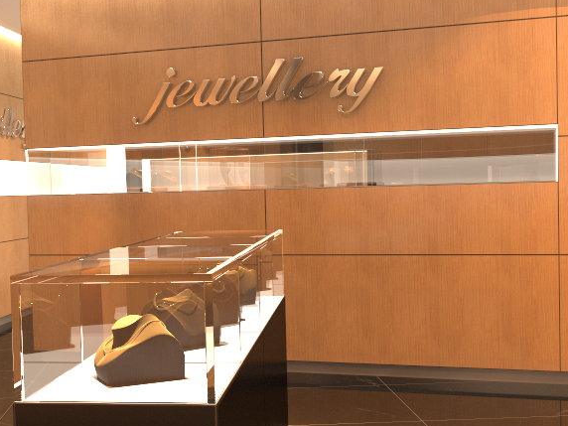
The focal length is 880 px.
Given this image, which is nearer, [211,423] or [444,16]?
[211,423]

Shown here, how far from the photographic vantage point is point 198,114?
23.1 ft

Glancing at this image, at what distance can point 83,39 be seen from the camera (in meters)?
7.28

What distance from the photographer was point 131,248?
142 inches

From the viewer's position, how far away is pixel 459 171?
6.53 meters

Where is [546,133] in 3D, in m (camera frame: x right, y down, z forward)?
(1.84, -0.56, 6.36)

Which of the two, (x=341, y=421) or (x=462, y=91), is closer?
(x=341, y=421)

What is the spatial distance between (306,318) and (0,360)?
2799mm

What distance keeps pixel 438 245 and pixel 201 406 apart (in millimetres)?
4328

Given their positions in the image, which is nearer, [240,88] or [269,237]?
[269,237]

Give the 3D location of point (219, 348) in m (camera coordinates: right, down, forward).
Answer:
(-0.19, 0.40, 2.59)

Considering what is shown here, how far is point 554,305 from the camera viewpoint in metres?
6.38

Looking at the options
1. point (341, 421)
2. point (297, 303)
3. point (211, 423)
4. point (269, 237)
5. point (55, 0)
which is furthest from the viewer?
point (55, 0)

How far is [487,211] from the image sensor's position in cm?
648

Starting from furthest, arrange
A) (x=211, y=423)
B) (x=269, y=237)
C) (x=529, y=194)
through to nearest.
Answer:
(x=529, y=194) > (x=269, y=237) > (x=211, y=423)

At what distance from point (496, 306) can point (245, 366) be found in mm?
3750

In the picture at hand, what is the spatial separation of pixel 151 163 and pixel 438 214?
233 cm

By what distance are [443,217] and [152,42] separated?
8.88ft

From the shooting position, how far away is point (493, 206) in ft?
21.2

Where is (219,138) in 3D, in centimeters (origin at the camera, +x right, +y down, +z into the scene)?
(-51, -59, 699)

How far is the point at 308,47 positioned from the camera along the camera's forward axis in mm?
6782

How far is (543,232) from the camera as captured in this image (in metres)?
6.39

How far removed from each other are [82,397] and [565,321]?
4.63m
